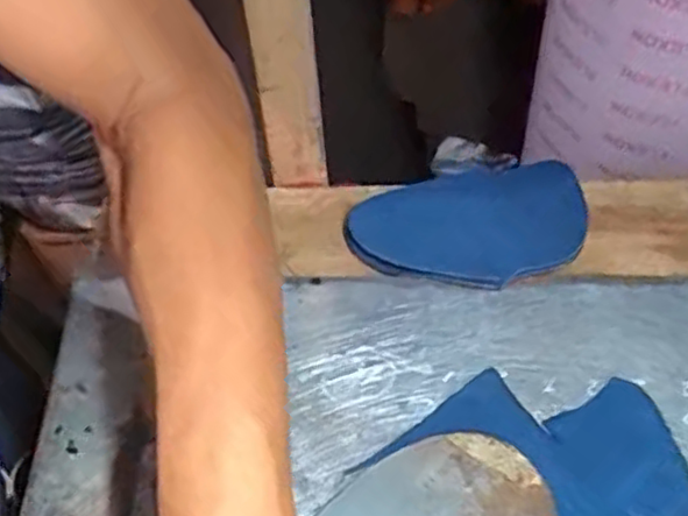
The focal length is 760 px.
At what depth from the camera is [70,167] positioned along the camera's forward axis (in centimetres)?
134.8

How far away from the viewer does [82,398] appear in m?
0.455

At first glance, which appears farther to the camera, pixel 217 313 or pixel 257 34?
pixel 257 34

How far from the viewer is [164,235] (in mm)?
314

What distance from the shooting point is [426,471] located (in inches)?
16.38

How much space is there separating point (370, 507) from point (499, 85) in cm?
102.6

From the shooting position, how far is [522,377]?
1.510 ft

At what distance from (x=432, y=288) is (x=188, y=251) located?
22.4 centimetres

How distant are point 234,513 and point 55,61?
17.5 cm

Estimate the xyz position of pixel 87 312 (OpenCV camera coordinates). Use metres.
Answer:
(-0.164, 0.036, 0.491)

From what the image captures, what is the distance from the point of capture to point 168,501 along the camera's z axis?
28.4cm

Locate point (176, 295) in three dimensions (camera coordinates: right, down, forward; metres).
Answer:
(-0.066, 0.016, 0.305)

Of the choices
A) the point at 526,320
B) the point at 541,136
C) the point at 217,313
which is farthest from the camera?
the point at 541,136

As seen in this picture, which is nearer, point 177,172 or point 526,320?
point 177,172

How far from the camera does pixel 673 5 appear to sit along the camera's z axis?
0.704 meters

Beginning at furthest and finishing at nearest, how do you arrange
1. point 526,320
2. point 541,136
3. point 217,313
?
1. point 541,136
2. point 526,320
3. point 217,313

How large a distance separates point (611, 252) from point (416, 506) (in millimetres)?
229

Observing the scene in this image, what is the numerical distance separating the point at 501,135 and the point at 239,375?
3.682ft

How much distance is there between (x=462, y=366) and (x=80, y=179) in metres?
1.047

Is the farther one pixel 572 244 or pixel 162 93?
pixel 572 244

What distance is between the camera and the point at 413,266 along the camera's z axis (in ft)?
1.666

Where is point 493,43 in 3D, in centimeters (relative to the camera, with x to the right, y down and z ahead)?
(23.9, -33.5, 127.9)

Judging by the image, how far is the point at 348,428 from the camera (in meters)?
0.438
